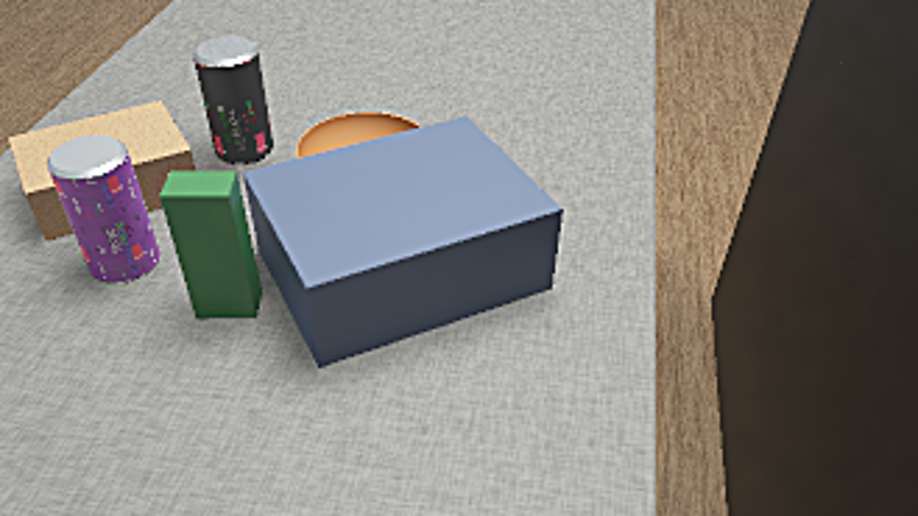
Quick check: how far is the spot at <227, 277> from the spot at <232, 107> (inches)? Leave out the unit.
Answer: 9.8
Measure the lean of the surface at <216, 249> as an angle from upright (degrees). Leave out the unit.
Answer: 0
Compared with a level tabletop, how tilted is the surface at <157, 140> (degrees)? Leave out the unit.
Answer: 1
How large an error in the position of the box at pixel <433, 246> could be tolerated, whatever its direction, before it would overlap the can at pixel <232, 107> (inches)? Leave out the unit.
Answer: 5.9
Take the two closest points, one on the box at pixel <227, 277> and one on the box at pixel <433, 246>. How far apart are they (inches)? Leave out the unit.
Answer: 0.6
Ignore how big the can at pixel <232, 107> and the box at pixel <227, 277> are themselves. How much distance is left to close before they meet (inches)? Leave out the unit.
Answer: 8.3
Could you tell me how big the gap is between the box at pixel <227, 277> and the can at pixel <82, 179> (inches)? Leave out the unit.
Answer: 2.4
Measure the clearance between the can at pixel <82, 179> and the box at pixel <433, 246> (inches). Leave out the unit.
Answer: 3.6
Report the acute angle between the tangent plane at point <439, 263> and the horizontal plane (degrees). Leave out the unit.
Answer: 89
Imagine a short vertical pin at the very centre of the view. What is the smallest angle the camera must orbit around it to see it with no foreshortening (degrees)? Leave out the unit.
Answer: 39
